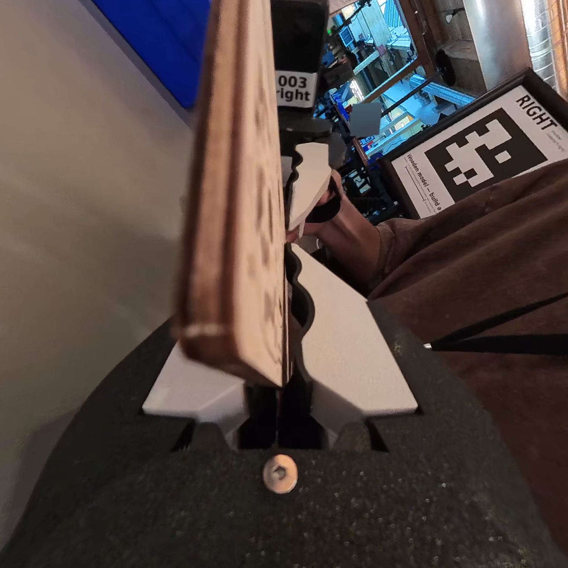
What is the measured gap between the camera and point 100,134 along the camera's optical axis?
221mm

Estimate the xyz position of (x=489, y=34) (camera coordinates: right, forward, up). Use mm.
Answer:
(2289, 3087, 2777)

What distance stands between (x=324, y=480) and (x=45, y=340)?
0.146 meters

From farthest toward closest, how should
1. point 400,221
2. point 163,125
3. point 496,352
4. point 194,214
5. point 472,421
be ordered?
point 400,221 → point 163,125 → point 496,352 → point 472,421 → point 194,214

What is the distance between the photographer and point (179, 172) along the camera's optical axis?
286 millimetres

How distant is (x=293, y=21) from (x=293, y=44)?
0.045 feet

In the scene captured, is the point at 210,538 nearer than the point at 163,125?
Yes

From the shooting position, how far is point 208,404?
0.214ft

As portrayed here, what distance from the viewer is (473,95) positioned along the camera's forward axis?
434.7cm

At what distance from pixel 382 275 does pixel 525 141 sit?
0.404 metres

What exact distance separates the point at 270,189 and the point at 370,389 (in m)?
0.054

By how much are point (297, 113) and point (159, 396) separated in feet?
0.873

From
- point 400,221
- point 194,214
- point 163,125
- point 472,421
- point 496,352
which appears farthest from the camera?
point 400,221

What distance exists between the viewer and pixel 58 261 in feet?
0.505

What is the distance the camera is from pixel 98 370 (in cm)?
14.6

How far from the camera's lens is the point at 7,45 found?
0.616ft

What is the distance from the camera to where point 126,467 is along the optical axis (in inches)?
2.16

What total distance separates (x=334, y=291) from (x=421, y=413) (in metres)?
0.049

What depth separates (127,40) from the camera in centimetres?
31.6

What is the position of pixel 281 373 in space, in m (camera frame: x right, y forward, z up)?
(-0.001, 0.075, -0.024)

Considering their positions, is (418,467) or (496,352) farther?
(496,352)

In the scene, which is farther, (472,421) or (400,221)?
(400,221)

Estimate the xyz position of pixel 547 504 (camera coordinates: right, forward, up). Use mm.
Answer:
(161, 174, -134)
